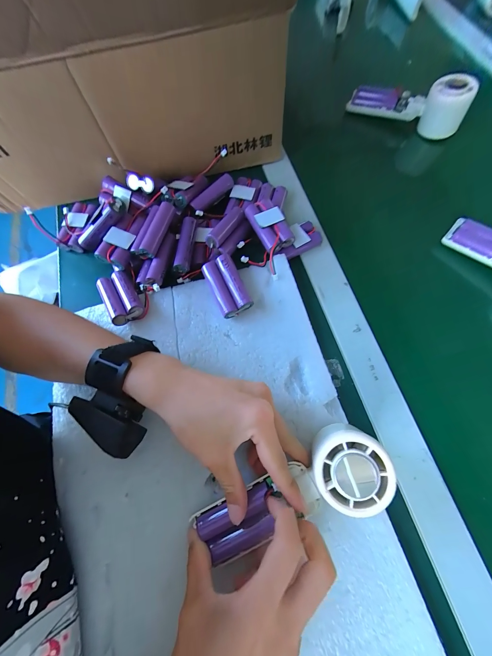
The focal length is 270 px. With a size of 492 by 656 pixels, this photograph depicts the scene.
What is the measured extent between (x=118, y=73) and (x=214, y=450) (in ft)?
1.25

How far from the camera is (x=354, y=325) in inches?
11.92

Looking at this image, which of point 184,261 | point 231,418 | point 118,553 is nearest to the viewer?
point 231,418

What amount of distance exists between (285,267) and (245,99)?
0.27 metres

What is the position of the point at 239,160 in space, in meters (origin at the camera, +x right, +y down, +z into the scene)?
(-0.009, -0.233, 0.371)

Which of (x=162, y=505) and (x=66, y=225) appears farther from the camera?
(x=66, y=225)

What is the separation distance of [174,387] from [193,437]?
40 mm

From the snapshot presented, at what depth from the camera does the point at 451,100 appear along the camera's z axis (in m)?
0.37

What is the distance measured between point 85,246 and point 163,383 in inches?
8.77

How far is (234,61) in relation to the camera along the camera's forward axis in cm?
29.9

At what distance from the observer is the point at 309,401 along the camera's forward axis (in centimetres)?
26.5

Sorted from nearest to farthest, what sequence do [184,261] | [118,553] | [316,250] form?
[118,553] < [184,261] < [316,250]

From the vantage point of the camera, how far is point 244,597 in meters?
0.16

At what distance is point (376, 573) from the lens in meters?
0.21

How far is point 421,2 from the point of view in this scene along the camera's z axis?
507mm

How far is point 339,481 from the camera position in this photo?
19.3cm

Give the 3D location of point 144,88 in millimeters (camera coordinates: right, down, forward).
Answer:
(-118, -279, 311)

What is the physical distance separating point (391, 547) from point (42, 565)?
26.4cm

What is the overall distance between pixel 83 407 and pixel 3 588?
11.6 centimetres

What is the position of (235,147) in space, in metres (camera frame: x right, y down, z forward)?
(-0.014, -0.237, 0.351)

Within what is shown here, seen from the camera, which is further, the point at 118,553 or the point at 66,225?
the point at 66,225

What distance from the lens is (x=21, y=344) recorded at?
23.5cm

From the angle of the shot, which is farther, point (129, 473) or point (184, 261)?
point (184, 261)
